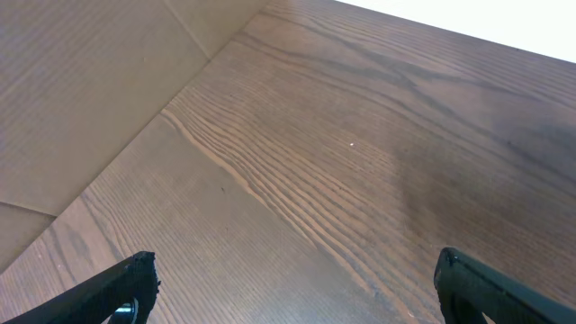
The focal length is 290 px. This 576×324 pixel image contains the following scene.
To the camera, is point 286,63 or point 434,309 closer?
point 434,309

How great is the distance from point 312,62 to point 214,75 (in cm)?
18.1

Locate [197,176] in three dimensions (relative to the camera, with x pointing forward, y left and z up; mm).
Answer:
(431, 135, -21)

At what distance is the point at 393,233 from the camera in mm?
315

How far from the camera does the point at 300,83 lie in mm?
455

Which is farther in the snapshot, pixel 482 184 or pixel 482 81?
pixel 482 81

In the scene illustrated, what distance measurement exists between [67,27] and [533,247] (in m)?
0.599

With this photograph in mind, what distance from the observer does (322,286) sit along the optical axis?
31.3cm

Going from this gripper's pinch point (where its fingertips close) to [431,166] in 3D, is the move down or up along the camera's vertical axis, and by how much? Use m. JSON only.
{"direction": "up", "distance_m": 0.029}

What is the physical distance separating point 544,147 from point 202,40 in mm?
525

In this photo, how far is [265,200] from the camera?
0.380 metres

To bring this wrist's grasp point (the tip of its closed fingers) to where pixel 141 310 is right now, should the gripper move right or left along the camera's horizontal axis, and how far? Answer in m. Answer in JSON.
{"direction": "left", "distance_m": 0.044}

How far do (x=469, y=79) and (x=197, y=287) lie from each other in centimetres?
42.9

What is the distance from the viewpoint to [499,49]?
0.378 m

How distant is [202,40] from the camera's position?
0.526 meters

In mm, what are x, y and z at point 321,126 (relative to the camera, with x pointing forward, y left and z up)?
(406, -45, 50)

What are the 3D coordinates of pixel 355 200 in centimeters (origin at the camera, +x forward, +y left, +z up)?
(34.5, -7.8, -4.4)

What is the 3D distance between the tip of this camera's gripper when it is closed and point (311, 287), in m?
0.244

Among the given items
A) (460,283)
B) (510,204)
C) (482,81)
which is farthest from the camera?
(482,81)

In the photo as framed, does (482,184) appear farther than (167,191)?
No

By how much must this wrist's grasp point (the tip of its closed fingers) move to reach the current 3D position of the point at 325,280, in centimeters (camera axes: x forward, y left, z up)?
(21.9, -4.0, -9.3)

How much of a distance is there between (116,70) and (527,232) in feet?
1.864

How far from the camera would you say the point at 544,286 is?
258 millimetres

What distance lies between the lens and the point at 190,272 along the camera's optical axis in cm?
36.6

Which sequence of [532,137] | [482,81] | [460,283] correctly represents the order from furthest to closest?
[482,81] > [532,137] > [460,283]

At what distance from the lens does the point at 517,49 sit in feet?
1.217

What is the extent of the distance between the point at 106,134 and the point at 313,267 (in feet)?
1.319
